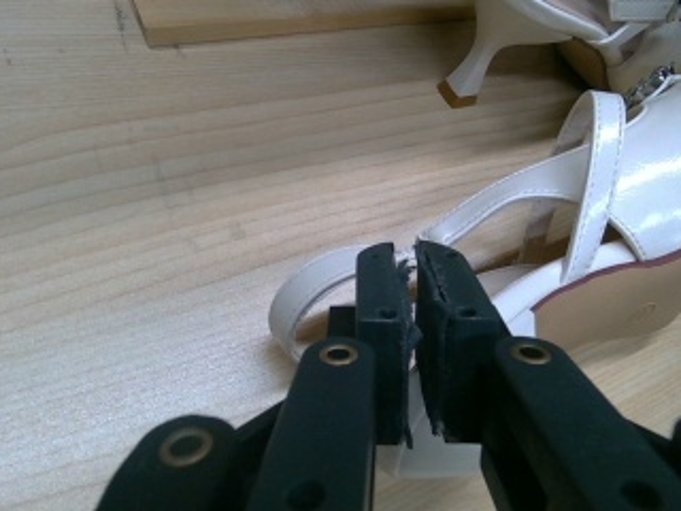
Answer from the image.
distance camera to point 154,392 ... 138 mm
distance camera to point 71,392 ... 133 mm
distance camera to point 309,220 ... 178 mm
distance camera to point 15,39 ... 188 mm
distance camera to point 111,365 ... 139 mm
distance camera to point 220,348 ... 148 mm
